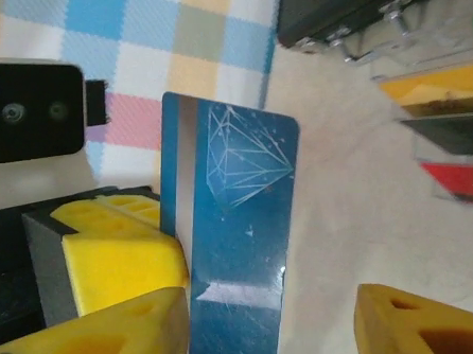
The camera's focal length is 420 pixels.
Input: What about the blue credit card at 232,215, within 0.06m of the jaw tips? (yes/no)
Output: Yes.
